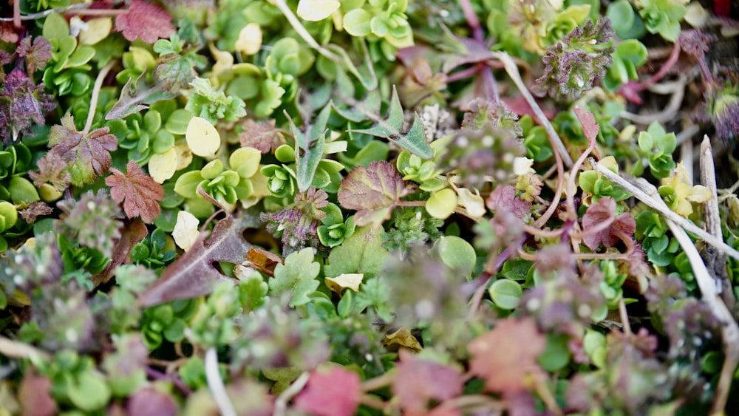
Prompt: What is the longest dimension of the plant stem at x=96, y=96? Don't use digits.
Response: two centimetres

